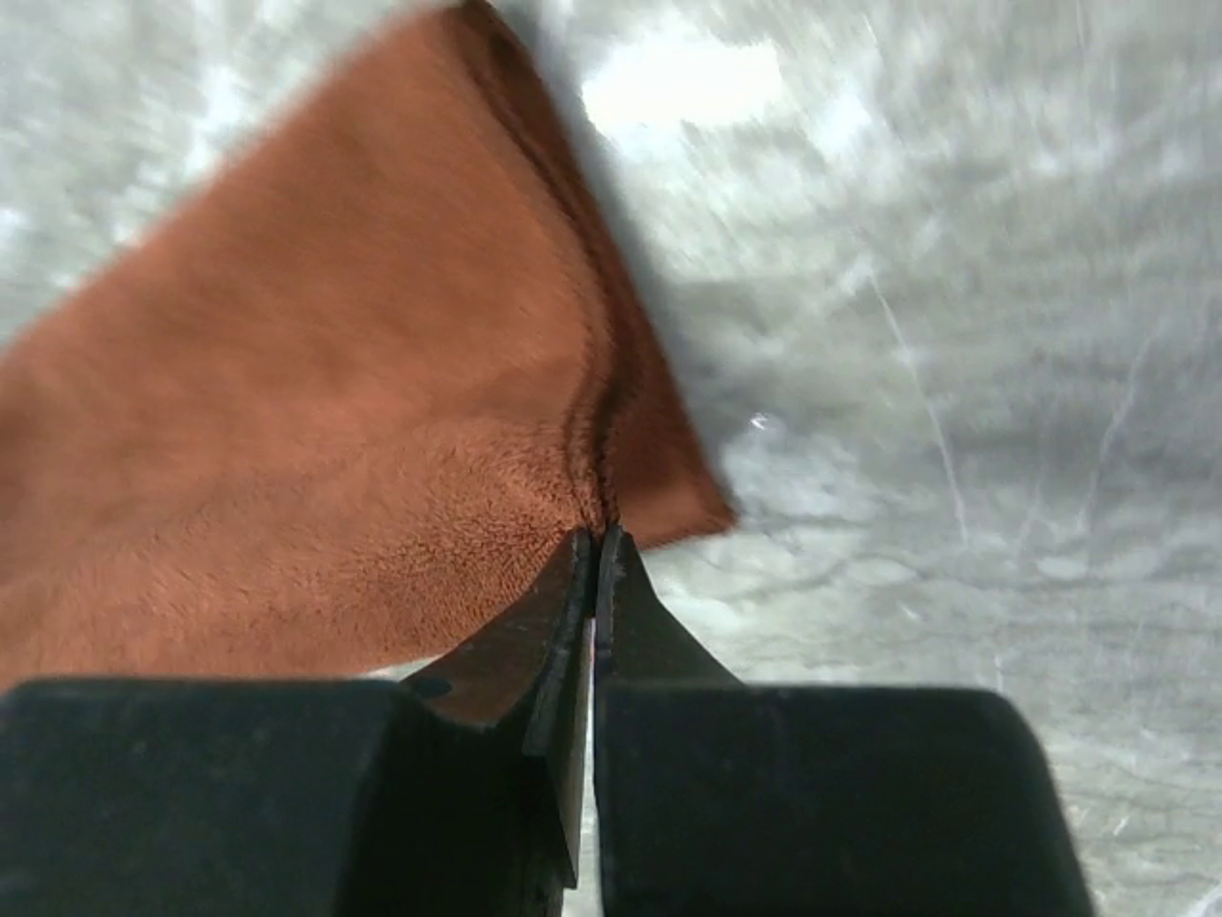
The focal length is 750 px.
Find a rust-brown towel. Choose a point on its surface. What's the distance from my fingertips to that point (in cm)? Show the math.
Where the fingertips would meet: pixel (599, 548), depth ≈ 14.9 cm
Rust-brown towel: pixel (316, 428), depth ≈ 23.9 cm
Ahead = object depth - fingertip depth = 23.9 - 14.9 = 9.0 cm
Right of the fingertips ≈ -9.4 cm
Down from the fingertips ≈ -2.7 cm
Straight-line distance = √(ahead² + right² + down²) = √(9.0² + (-9.4)² + (-2.7)²) = 13.3 cm
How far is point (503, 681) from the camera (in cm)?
7.6
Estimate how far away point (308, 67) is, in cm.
19.6
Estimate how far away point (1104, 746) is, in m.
0.181
